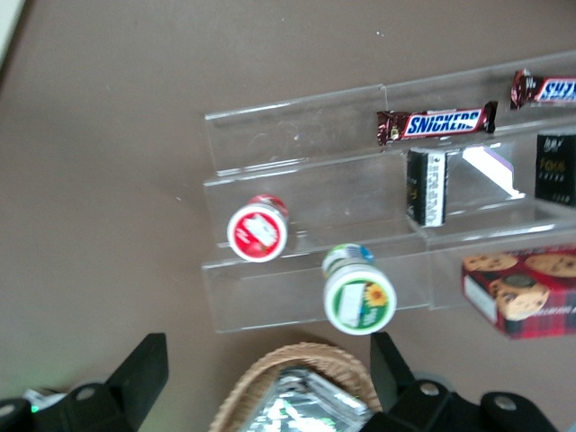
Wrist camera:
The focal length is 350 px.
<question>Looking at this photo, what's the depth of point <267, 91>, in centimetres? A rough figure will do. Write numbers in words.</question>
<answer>Forty-six centimetres</answer>
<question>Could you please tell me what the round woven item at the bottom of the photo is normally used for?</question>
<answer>Holding or carrying items</answer>
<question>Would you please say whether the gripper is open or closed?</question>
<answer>Open</answer>
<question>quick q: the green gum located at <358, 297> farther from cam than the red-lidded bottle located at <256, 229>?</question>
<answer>No</answer>
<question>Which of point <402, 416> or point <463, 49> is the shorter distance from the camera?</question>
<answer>Point <402, 416></answer>
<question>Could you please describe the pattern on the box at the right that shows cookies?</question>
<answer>The box has a red and dark plaid pattern.</answer>
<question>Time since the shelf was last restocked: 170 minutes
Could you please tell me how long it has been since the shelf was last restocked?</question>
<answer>170 minutes</answer>
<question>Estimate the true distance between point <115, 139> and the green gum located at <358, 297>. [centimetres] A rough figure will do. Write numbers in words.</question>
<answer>Forty centimetres</answer>
